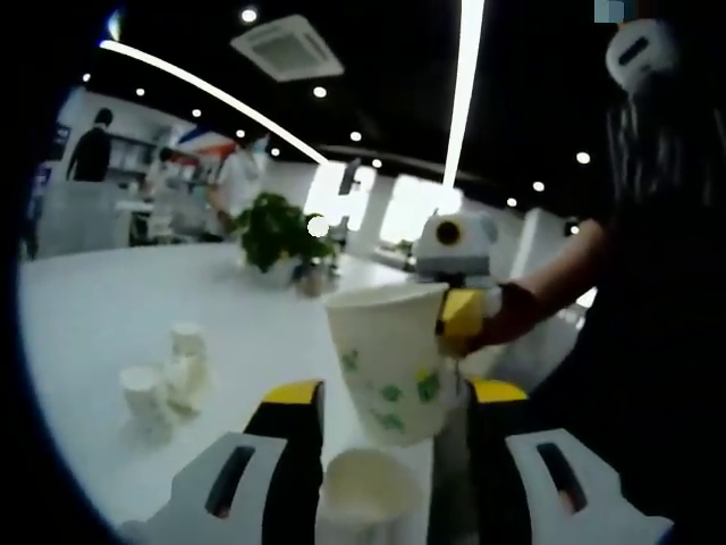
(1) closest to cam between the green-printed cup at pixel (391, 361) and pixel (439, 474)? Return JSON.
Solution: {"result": "green-printed cup at pixel (391, 361)"}
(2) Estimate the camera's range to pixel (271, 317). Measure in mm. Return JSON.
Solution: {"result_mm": 545}
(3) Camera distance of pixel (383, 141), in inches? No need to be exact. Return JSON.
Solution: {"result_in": 168}
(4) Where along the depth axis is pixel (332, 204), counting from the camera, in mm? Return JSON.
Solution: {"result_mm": 5518}
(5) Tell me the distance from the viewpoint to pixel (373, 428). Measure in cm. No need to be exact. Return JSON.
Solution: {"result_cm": 11}
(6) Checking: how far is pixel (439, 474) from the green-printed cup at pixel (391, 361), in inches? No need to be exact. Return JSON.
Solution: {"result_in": 10}
